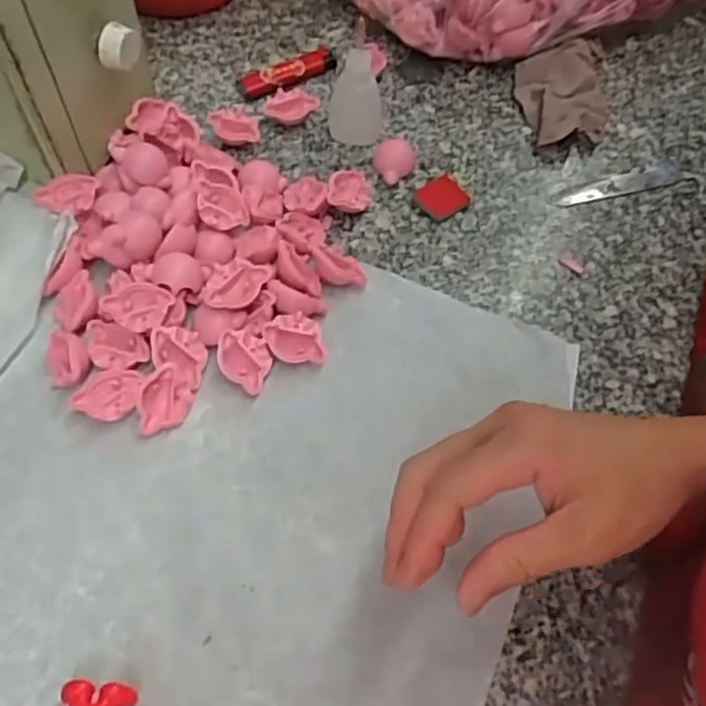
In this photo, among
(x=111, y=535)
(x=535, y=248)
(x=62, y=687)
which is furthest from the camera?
(x=535, y=248)

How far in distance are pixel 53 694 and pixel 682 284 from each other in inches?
16.28

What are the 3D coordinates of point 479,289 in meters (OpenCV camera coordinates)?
(0.078, -0.039, 0.434)

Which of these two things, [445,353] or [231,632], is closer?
[231,632]

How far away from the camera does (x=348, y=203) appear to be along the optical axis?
44.5 centimetres

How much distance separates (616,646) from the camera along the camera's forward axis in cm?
33.3

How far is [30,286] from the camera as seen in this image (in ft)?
1.336

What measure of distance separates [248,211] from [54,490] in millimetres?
194

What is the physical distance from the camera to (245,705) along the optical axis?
0.313m

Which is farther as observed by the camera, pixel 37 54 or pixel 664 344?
pixel 664 344

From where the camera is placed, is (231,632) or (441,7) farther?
(441,7)

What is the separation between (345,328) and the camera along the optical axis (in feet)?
1.366

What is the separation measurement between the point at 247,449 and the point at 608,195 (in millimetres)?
298

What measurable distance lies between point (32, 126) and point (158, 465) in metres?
0.205

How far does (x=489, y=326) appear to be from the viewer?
1.383ft

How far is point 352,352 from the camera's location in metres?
0.409

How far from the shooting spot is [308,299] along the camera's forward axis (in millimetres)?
410

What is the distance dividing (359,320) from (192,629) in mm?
191

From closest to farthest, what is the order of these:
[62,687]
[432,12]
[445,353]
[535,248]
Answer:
[62,687], [445,353], [535,248], [432,12]

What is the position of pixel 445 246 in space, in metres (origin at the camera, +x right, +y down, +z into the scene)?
(0.059, -0.068, 0.450)

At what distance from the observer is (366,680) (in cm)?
32.0

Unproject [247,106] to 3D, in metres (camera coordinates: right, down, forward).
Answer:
(-0.076, -0.176, 0.502)

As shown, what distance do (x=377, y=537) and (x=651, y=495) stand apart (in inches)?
5.31
